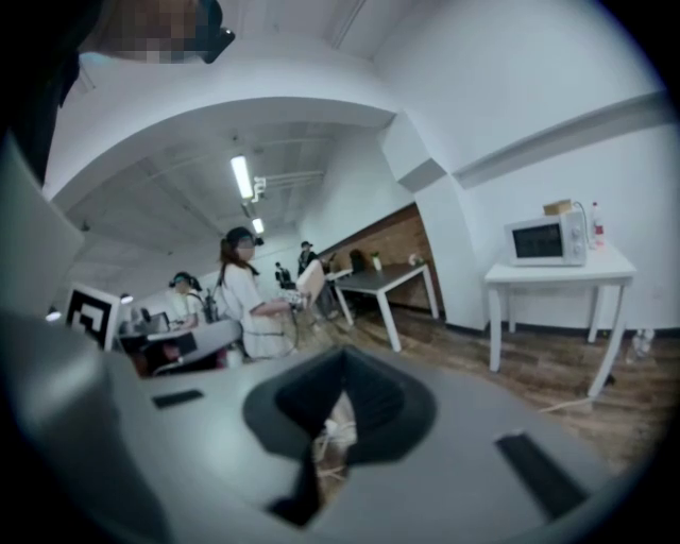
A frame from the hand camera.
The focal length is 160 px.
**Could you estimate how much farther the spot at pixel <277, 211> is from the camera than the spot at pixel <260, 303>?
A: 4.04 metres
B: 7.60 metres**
A

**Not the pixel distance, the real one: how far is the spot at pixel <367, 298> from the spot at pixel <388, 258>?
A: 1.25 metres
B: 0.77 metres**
A

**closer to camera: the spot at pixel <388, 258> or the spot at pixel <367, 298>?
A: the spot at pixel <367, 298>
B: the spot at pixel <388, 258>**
B

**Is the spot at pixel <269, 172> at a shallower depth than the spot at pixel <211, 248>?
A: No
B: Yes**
B

